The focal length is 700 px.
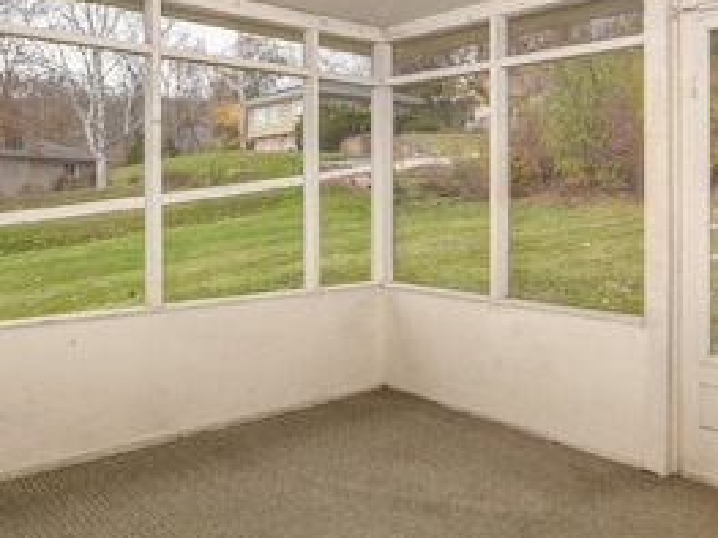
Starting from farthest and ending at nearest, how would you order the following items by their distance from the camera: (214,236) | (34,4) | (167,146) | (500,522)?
(214,236), (167,146), (34,4), (500,522)

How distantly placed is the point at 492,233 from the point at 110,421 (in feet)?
8.09

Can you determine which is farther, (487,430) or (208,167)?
(208,167)

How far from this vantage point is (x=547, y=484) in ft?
11.3

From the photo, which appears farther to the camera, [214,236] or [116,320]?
[214,236]

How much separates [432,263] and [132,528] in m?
2.60

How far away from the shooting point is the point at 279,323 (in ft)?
15.4

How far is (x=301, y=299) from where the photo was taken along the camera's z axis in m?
4.80

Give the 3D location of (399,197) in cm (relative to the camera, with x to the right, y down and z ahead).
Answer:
(33, -55, 517)

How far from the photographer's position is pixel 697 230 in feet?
10.9

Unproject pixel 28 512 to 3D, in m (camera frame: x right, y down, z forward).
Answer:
(-1.45, 1.06, 3.44)

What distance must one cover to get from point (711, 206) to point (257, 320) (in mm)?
2783

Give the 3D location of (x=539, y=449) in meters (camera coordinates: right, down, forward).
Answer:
(1.03, 0.99, 3.93)

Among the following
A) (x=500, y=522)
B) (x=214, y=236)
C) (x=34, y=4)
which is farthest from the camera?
(x=214, y=236)

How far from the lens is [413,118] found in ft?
16.7

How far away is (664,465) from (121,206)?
144 inches

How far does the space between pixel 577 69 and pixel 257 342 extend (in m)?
2.66

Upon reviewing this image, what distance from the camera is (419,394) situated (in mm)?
4965

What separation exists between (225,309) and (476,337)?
1587 millimetres

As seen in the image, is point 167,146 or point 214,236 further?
point 214,236

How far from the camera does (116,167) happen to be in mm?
4642

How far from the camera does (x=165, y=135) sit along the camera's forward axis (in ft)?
14.7

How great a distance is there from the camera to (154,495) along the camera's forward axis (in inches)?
139
